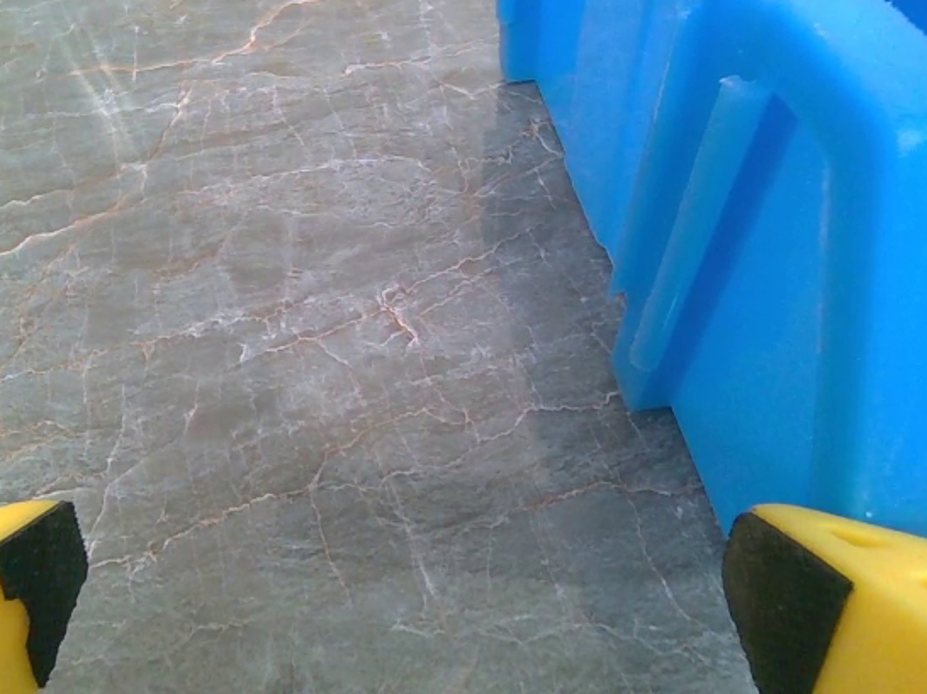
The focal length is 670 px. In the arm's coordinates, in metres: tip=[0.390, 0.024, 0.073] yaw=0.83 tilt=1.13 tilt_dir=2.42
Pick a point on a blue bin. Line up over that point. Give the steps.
Blue bin: at (751, 109)
Spot straight below the gripper: (423, 632)
Offset right in the image: about 0.053 m
Offset up in the image: about 0.051 m
Image right, in the arm's axes = (cos(yaw), sin(yaw)) = (cos(0.83), sin(0.83)) = (0.675, 0.738)
Image up, in the arm's axes = (-sin(yaw), cos(yaw)) = (-0.738, 0.675)
Move = offset right * image right + offset up * image up = 0.053 * (0.675, 0.738) + 0.051 * (-0.738, 0.675) = (-0.002, 0.074) m
Goal = tip + move = (0.390, 0.024) + (-0.002, 0.074) = (0.388, 0.098) m
Distance to move = sqrt((-0.002)^2 + 0.074^2) = 0.074 m
Lined up before the move (within 0.02 m)? 0.074 >= 0.02, so no
